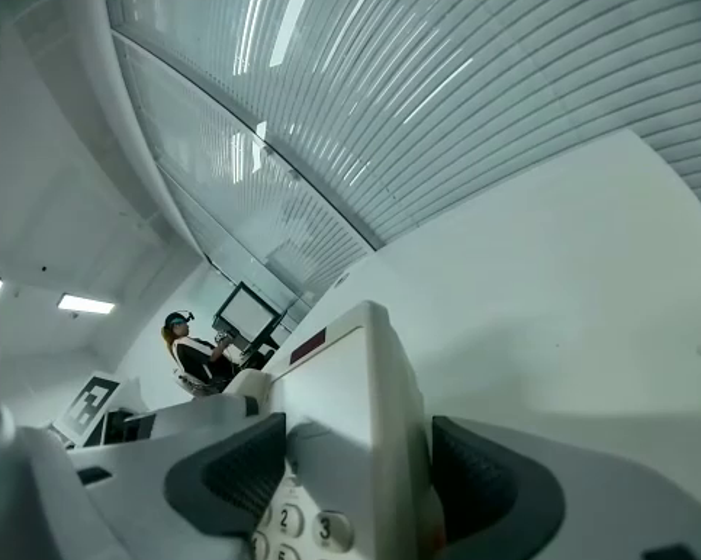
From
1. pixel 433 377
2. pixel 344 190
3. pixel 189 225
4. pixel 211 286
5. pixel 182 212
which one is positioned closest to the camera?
pixel 433 377

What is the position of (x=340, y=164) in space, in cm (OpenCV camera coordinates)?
(-2.5, -28.9, 52.1)

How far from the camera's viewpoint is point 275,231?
1040 millimetres

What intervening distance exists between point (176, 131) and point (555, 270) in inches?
57.24

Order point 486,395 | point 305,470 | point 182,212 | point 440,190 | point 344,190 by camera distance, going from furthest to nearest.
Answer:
point 182,212, point 344,190, point 440,190, point 486,395, point 305,470

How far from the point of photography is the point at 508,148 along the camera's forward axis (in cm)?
27.5

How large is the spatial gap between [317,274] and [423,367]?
1001 mm

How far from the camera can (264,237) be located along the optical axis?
1.181m

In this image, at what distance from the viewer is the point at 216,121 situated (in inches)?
24.33

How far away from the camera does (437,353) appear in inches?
6.50

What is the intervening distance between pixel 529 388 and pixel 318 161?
0.622m

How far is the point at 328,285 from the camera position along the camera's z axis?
3.733 feet

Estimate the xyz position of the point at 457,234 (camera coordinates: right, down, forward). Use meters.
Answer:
(0.161, -0.071, 0.311)

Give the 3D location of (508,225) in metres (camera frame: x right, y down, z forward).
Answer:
(0.182, -0.067, 0.220)

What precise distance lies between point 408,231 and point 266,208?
65.2 centimetres

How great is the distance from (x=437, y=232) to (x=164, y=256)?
213.42 inches

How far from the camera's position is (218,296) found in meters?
4.207

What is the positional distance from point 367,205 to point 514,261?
44.9 cm

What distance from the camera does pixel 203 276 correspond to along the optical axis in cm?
415.9

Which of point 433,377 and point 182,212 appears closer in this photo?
point 433,377

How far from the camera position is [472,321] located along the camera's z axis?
0.532 ft

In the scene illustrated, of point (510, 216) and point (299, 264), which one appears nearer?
point (510, 216)

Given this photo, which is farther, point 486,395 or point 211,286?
point 211,286
